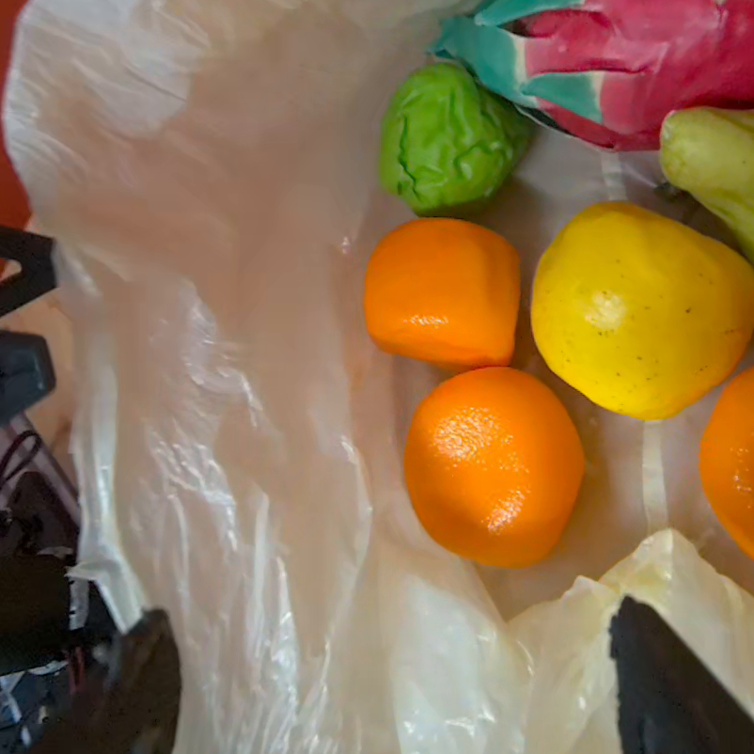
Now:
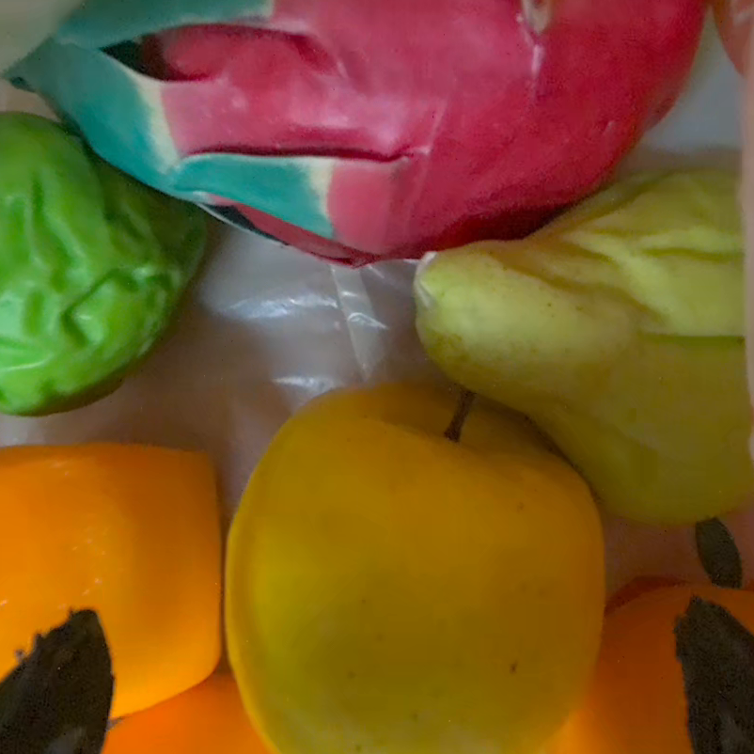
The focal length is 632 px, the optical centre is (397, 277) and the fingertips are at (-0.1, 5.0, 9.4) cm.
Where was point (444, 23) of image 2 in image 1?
[672, 3]
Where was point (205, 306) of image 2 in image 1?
[521, 180]
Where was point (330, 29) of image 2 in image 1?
[612, 8]
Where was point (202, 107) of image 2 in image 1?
[543, 51]
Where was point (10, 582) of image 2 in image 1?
[428, 266]
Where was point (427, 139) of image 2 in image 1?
[657, 63]
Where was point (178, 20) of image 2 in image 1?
[537, 8]
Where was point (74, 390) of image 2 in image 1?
[453, 203]
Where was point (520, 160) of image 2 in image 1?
[711, 76]
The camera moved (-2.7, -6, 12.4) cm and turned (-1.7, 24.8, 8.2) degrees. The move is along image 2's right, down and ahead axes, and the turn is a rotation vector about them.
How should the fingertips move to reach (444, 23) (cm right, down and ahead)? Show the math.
In image 1: (672, 3)
Lens distortion: small
Without the rotation = (672, 3) rotated by (1.7, -24.8, -8.2) degrees = (346, -14)
Shift in x = 346 − 444 = -98 px
Pixels from centre = 346 − 397 = -51 px
Depth = (focal length × move right − pixels from centre × move ahead) / shift = (632 × (-2.7) − (-51) × 12.4) / (-98) = (-1706.4 − (-632.4)) / (-98) = -1074 / (-98) = 11.0 cm
Right of the camera ≈ 0.8 cm
Down from the camera ≈ -4.1 cm
Offset = (right, down, depth) − fingertips = (0.8, -4.1, 11.0) − (-0.1, 5.0, 9.4) = (0.9, -9.1, 1.6) cm
Would closing now pinch that exact spot? no
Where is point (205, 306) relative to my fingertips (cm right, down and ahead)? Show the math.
In image 1: (521, 180)
Lens distortion: small, but non-square pixels can throw off triangulation
Depth by eye ≈ 18.9 cm
Right of the camera = (x − centre x) × depth / focal length = (205 − 397) × 18.9 / 632 = -5.7 cm
Down from the camera = (y − centre y) × depth / focal length = (306 − 277) × 18.9 / 632 = 0.9 cm
Offset = (right, down, depth) − fingertips = (-5.7, 0.9, 18.9) − (-0.1, 5.0, 9.4) = (-5.6, -4.1, 9.5) cm
Would closing now pinch that exact spot? no
